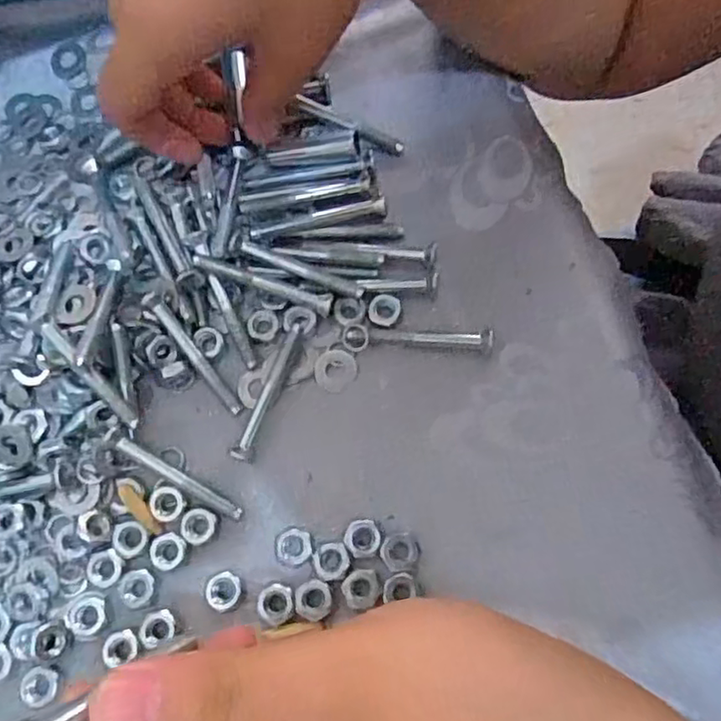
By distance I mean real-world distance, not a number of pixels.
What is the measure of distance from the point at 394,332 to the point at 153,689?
15.6cm

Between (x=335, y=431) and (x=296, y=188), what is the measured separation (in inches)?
4.15

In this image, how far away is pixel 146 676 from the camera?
0.131 metres

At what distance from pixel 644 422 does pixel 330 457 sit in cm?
12.2

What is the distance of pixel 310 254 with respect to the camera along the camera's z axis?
26.1cm

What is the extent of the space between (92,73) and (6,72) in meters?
0.044

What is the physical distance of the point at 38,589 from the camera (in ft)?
0.750

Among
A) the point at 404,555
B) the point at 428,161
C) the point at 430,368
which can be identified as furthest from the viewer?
the point at 428,161

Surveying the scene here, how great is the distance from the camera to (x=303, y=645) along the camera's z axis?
0.137m

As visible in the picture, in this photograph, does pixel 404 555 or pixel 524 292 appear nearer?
pixel 404 555

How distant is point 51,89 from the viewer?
0.303 metres

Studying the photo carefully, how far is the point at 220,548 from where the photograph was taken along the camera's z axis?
0.766 feet

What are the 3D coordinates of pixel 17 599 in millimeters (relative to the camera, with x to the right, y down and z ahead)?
(-122, 85, 227)

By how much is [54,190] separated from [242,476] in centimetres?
15.0

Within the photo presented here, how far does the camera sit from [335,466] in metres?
0.242

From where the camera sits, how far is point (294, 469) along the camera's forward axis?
24.2 centimetres

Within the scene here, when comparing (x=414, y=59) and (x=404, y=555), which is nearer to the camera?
(x=404, y=555)

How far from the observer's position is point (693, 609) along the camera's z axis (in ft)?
0.720

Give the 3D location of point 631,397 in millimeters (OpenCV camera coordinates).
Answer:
(106, 15, 248)

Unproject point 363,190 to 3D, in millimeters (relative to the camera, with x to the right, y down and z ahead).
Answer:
(2, -71, 270)

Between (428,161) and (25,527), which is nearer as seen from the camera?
(25,527)

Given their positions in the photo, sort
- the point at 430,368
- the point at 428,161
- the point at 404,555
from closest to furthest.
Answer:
the point at 404,555, the point at 430,368, the point at 428,161
